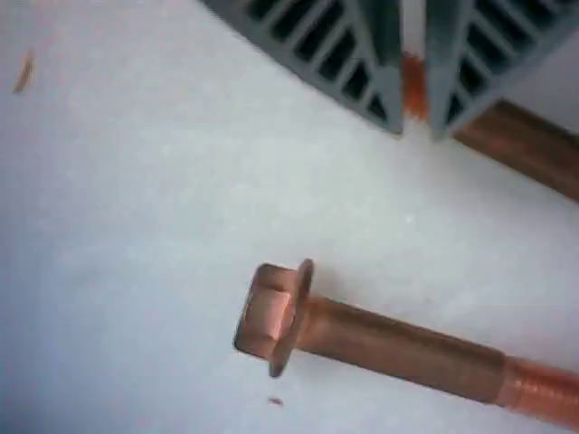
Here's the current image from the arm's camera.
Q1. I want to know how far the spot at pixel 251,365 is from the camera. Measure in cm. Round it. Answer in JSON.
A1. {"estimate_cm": 16}

